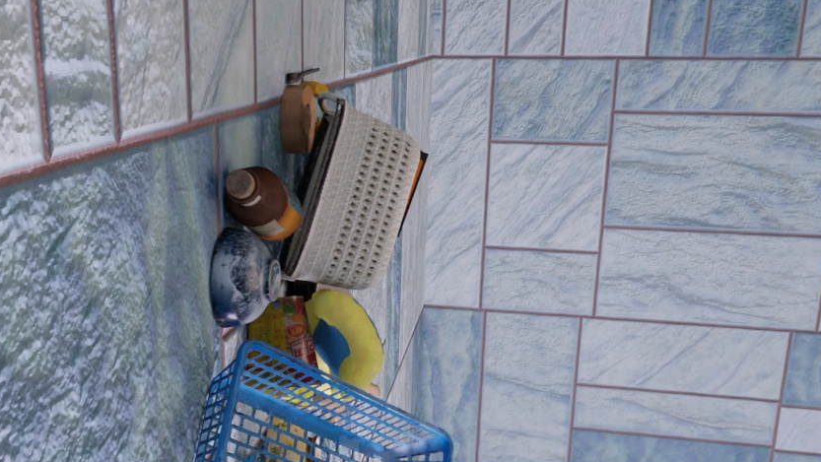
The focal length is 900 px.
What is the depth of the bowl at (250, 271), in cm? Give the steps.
Opposite edges: (239, 227), (239, 326)
Physical size ≈ 11.2 cm
Size in pixels = 326 - 227 = 99 px
Distance = focal length * physical size / size in pixels = 900 * 11.2 / 99 = 101.8 cm
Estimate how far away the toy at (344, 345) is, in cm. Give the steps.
Opposite edges: (334, 289), (358, 388)
Physical size ≈ 13.3 cm
Size in pixels = sqrt((358 - 334)^2 + (388 - 289)^2) = 102 px
Distance = focal length * physical size / size in pixels = 900 * 13.3 / 102 = 117.4 cm
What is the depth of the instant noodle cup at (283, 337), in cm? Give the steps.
Opposite edges: (273, 301), (288, 374)
Physical size ≈ 9.2 cm
Size in pixels = sqrt((288 - 273)^2 + (374 - 301)^2) = 75 px
Distance = focal length * physical size / size in pixels = 900 * 9.2 / 75 = 110.4 cm
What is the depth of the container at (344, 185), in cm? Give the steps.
Opposite edges: (379, 118), (329, 285)
Physical size ≈ 22.7 cm
Size in pixels = sqrt((379 - 329)^2 + (285 - 118)^2) = 174 px
Distance = focal length * physical size / size in pixels = 900 * 22.7 / 174 = 117.4 cm
